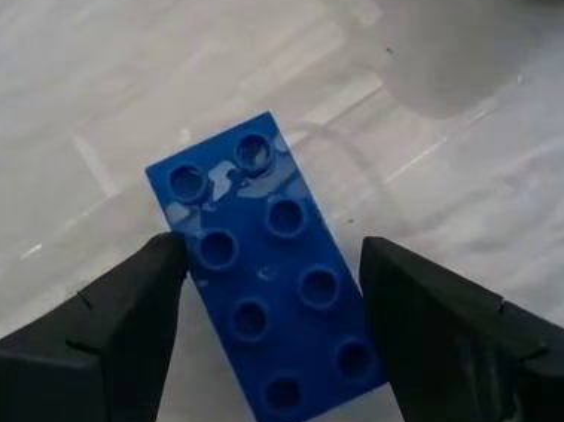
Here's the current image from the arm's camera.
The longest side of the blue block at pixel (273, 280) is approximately 62 mm.
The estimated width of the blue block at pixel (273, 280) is 30 mm.
